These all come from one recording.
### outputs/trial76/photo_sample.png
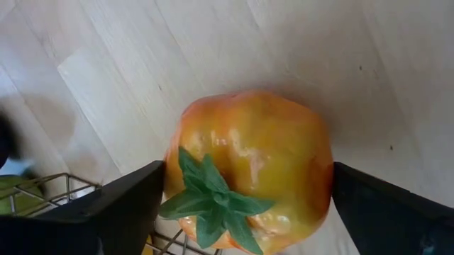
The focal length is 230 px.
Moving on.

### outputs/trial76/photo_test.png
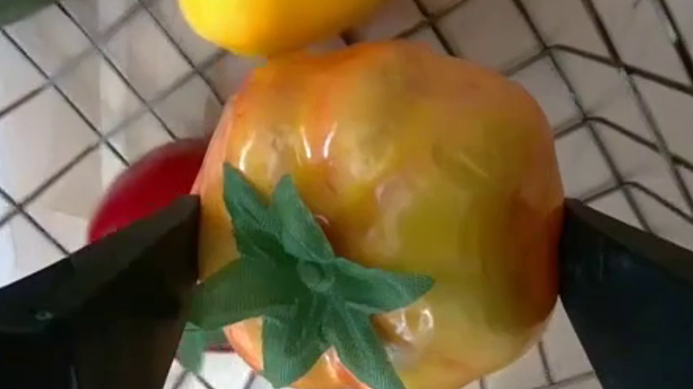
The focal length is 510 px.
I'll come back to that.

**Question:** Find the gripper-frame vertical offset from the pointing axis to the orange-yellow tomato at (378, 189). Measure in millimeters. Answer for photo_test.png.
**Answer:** 17 millimetres up

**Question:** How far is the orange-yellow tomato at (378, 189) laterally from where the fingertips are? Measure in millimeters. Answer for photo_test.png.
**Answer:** 3 millimetres left

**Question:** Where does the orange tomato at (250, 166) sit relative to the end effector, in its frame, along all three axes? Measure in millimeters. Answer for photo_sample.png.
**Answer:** 2 millimetres left, 14 millimetres up, 23 millimetres back

